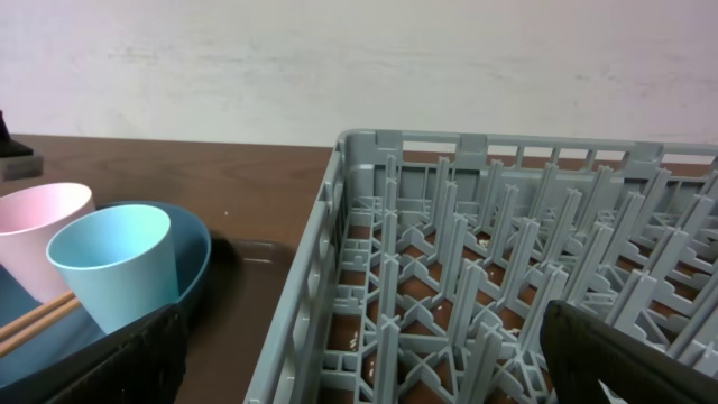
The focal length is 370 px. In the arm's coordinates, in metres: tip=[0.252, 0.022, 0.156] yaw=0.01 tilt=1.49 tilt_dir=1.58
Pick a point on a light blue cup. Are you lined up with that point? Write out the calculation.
Light blue cup: at (110, 251)
Spot straight below the gripper: below the image
Offset right in the image ≈ -0.194 m
Offset up in the image ≈ 0.161 m
Image right, in the arm's axes = (cos(yaw), sin(yaw)) = (cos(0.01), sin(0.01)) = (1.000, 0.010)
Image up, in the arm's axes = (-sin(yaw), cos(yaw)) = (-0.010, 1.000)
Move = offset right × image right + offset up × image up = -0.194 × (1.000, 0.010) + 0.161 × (-0.010, 1.000) = (-0.196, 0.159) m
New position = tip + move = (0.252, 0.022) + (-0.196, 0.159) = (0.056, 0.181) m
Length of the move = √((-0.196)² + 0.159²) = 0.252 m
Lined up (within 0.02 m)? 0.252 ≥ 0.02, so no
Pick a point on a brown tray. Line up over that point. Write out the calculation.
Brown tray: at (230, 319)
Spot straight below the gripper: below the image
Offset right in the image ≈ -0.108 m
Offset up in the image ≈ 0.150 m
Image right, in the arm's axes = (cos(yaw), sin(yaw)) = (cos(0.01), sin(0.01)) = (1.000, 0.010)
Image up, in the arm's axes = (-sin(yaw), cos(yaw)) = (-0.010, 1.000)
Move = offset right × image right + offset up × image up = -0.108 × (1.000, 0.010) + 0.150 × (-0.010, 1.000) = (-0.110, 0.149) m
New position = tip + move = (0.252, 0.022) + (-0.110, 0.149) = (0.142, 0.171) m
Length of the move = √((-0.110)² + 0.149²) = 0.185 m
Lined up to begin with (within 0.02 m)? 0.185 ≥ 0.02, so no
